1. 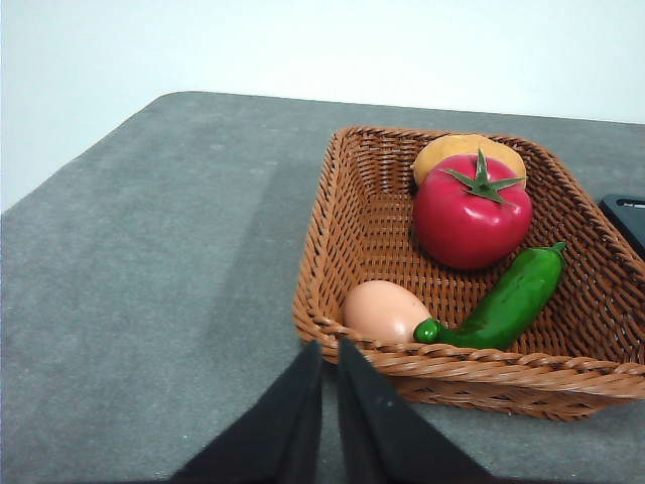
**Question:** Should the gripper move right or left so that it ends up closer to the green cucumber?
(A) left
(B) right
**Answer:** (B)

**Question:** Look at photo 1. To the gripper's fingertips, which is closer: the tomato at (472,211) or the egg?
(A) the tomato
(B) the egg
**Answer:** (B)

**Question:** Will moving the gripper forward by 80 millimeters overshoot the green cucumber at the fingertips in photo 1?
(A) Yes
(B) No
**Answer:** (B)

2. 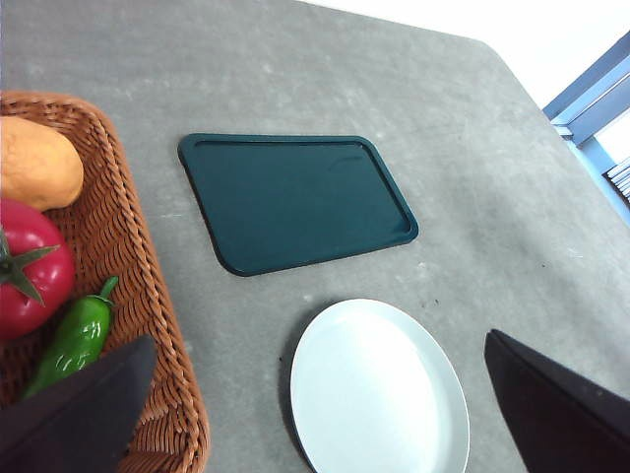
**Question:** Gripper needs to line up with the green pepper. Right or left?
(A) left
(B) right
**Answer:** (A)

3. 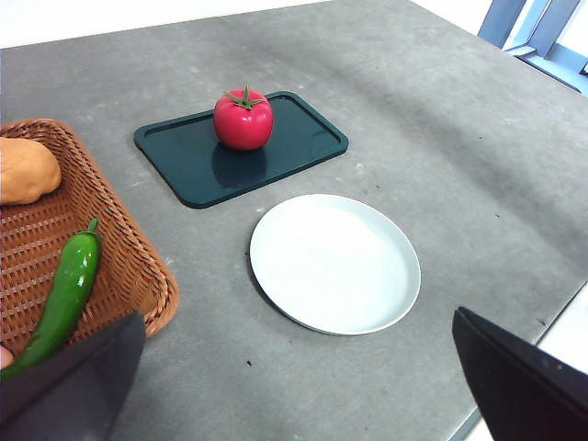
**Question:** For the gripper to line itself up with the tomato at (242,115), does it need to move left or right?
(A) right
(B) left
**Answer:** (B)

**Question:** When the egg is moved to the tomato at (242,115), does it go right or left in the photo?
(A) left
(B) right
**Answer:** (B)

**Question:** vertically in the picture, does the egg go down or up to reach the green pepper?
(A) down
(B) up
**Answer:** (B)

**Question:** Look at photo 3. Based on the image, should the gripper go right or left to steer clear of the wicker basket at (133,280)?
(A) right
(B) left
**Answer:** (A)

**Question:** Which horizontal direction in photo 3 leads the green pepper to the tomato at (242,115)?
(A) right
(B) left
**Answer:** (A)

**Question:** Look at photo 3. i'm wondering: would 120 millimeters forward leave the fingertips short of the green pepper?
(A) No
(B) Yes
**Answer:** (B)

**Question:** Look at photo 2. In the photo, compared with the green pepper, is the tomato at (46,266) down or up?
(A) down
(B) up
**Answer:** (B)

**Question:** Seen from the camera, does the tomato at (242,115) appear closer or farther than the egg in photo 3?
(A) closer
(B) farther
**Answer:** (B)

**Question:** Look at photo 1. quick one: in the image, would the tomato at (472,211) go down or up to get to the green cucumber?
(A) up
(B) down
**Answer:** (B)

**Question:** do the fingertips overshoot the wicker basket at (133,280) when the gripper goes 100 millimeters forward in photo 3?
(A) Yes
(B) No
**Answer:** (B)

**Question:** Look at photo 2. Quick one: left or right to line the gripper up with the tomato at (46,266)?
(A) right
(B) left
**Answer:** (B)

